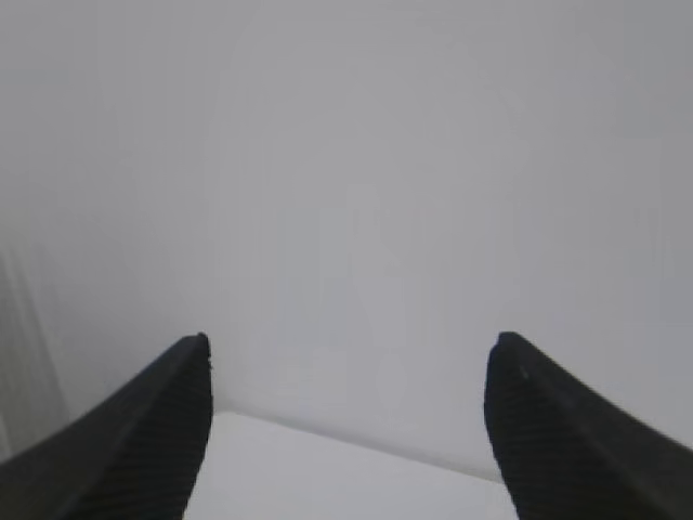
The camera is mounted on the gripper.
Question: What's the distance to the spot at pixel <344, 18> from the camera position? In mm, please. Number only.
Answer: 581

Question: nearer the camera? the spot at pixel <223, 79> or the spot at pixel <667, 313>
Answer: spot at pixel <667, 313>

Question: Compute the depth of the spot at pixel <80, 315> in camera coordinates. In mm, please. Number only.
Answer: 973

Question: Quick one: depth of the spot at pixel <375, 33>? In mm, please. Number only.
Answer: 576

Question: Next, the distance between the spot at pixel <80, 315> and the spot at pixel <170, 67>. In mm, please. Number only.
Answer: 524

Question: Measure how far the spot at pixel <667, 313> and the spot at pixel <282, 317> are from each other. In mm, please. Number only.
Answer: 490

